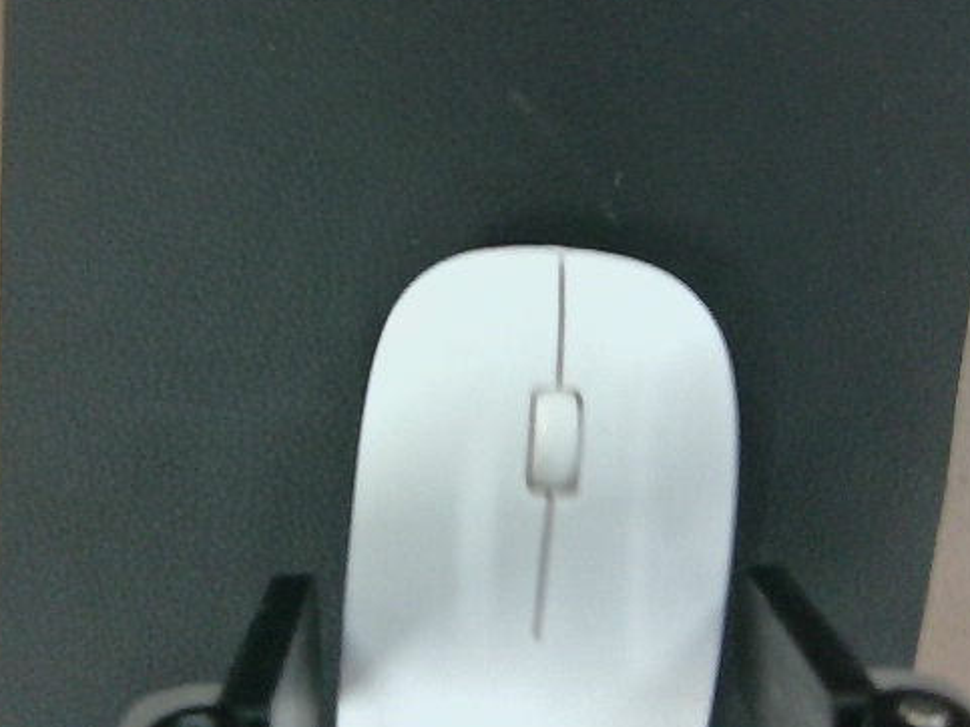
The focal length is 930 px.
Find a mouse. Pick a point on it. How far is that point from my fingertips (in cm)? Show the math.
Where the fingertips would meet: at (526, 617), depth ≈ 16.0 cm
Mouse: at (547, 474), depth ≈ 13.4 cm
Forward = object depth - fingertip depth = 13.4 - 16.0 = -2.6 cm
Right of the fingertips ≈ 0.1 cm
Down from the fingertips ≈ -3.0 cm
Straight-line distance = sqrt(forward^2 + right^2 + down^2) = sqrt((-2.6)^2 + 0.1^2 + (-3.0)^2) = 4.0 cm
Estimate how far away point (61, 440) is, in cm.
15.9
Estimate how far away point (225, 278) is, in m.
0.15
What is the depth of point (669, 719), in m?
0.14
